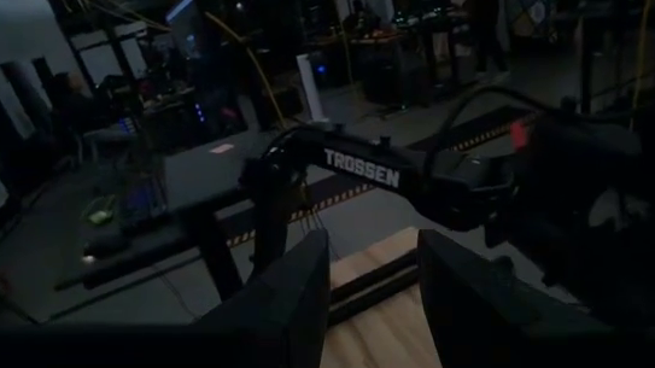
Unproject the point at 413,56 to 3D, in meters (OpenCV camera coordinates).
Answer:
(1.106, -1.647, 5.015)

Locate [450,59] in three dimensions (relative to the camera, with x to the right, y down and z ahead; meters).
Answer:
(1.610, -1.623, 5.066)

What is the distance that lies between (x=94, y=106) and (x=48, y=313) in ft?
8.488

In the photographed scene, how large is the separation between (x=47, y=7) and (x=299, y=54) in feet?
9.568

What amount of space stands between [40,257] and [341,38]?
161.11 inches

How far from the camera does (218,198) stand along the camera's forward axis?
1.121 m

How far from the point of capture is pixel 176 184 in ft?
4.162

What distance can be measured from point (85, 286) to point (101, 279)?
0.149ft

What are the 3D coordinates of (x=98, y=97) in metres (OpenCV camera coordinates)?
(-2.488, -0.944, 4.324)

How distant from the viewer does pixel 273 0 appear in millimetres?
4862

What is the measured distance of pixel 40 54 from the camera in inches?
181.56

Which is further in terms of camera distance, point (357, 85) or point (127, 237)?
point (357, 85)

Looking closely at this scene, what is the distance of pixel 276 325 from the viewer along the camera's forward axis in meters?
0.058

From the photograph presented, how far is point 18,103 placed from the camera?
15.263 ft

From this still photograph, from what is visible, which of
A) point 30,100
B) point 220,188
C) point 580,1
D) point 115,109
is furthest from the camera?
point 30,100

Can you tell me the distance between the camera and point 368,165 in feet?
1.336

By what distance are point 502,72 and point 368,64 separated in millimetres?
1723

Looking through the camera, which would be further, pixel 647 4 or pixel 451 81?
pixel 451 81

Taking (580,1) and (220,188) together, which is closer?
(220,188)

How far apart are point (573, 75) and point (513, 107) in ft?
3.212

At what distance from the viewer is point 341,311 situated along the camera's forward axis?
30.15 inches

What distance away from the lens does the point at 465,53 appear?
523.8 cm

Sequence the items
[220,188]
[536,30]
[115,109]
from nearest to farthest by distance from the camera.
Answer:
1. [220,188]
2. [115,109]
3. [536,30]
